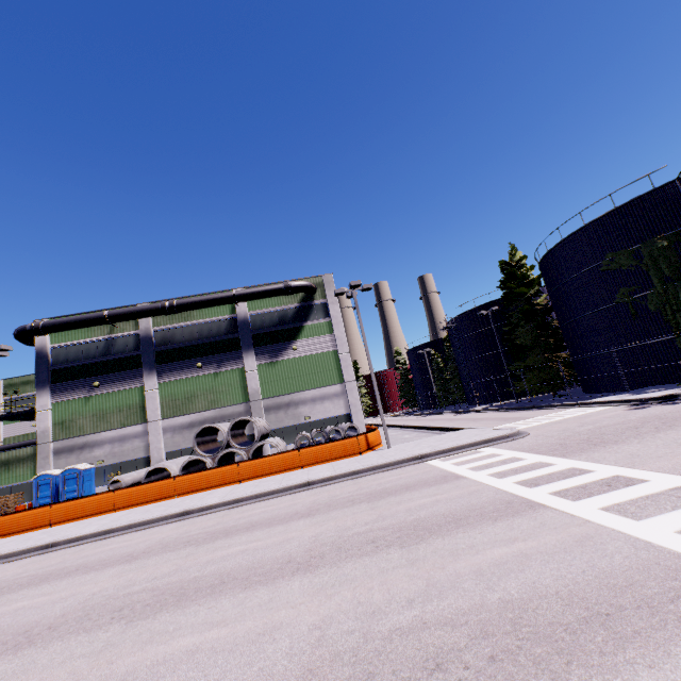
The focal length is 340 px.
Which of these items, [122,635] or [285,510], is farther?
[285,510]

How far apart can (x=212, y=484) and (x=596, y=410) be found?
2140 cm

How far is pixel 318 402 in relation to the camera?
2864 centimetres

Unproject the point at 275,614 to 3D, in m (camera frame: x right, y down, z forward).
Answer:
(-1.00, 4.17, 5.18)

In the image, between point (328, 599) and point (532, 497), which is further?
point (532, 497)

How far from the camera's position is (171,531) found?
11891mm

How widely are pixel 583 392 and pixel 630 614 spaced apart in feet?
105

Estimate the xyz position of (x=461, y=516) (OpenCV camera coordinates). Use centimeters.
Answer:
(267, 389, 752)

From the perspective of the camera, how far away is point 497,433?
16.4m

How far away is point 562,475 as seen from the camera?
889cm

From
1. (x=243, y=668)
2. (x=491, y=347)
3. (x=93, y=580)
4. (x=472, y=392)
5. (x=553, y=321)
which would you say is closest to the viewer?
(x=243, y=668)

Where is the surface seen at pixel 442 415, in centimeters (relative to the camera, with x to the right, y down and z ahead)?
(1246, 920, 4175)

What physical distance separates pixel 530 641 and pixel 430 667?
1.10m

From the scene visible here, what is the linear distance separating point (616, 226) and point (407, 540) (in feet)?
88.0

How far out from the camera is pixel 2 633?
6.56 meters

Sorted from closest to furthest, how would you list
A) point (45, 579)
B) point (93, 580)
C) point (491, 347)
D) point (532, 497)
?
point (532, 497) < point (93, 580) < point (45, 579) < point (491, 347)

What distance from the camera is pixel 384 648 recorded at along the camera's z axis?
13.0 feet

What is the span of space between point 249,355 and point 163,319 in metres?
8.05

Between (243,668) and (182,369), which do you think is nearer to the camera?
(243,668)

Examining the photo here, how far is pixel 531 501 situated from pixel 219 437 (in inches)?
967

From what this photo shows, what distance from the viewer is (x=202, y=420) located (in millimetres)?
27500

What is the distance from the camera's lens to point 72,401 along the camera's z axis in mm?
26969

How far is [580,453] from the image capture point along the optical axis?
417 inches
